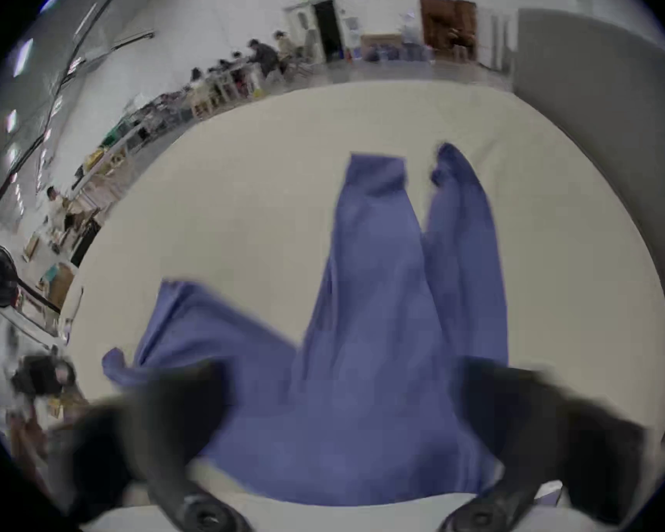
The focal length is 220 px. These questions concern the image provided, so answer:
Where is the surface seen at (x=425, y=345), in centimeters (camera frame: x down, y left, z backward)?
(8.2, -9.3, -20.2)

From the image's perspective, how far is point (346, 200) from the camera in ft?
1.11

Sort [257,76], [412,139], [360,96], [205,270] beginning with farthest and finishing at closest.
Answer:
[257,76]
[360,96]
[412,139]
[205,270]

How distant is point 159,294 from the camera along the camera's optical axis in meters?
0.33

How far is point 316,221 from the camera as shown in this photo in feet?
1.12

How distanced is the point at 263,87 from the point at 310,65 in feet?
3.86

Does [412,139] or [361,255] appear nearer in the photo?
[361,255]

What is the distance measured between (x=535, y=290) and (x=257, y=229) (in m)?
0.44

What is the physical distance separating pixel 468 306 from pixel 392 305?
0.293 ft

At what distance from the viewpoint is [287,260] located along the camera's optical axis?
0.31 metres

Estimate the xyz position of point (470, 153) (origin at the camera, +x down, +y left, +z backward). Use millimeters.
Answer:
(-240, -292, -367)

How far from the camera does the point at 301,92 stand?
0.89 metres

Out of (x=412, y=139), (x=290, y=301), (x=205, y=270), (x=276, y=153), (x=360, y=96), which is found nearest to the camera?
(x=290, y=301)

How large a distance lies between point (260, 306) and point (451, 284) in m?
0.24

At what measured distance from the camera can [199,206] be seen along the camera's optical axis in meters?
0.46

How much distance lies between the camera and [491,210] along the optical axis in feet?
0.91

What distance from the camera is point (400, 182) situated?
33.6cm

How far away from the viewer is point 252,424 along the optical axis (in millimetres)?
191

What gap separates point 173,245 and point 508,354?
23.94 inches

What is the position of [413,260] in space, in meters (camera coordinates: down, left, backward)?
(-0.006, -0.098, -0.255)

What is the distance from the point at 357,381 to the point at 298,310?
0.11 m

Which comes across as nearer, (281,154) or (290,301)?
(290,301)
